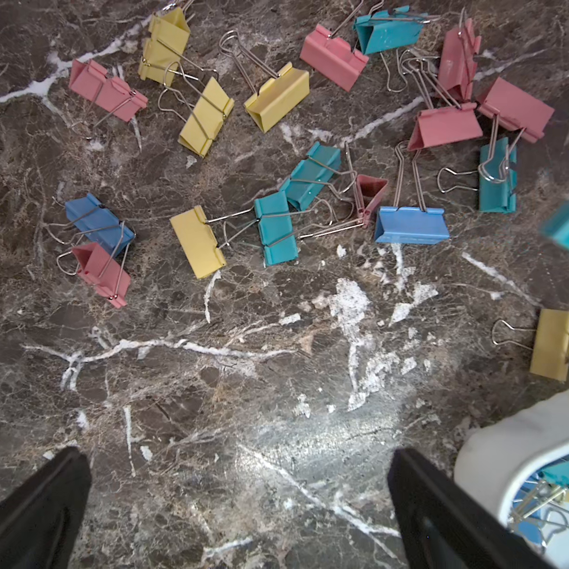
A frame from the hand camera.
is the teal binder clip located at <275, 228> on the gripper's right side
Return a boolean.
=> true
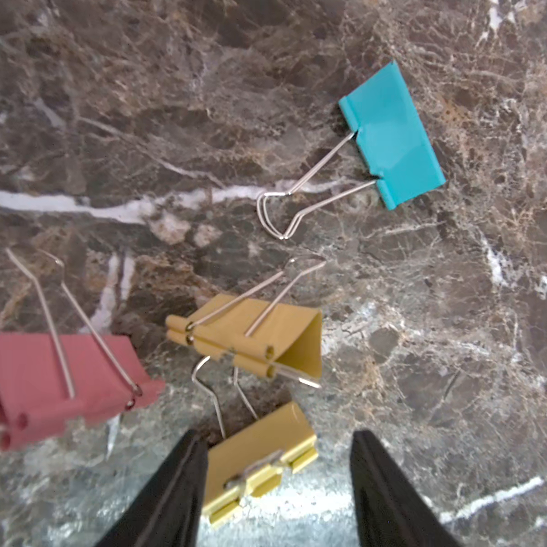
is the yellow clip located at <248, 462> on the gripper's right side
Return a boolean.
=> false
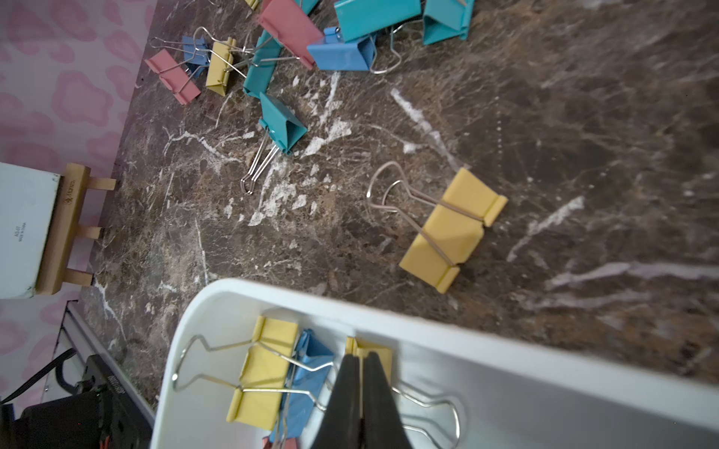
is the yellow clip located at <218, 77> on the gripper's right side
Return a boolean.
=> false
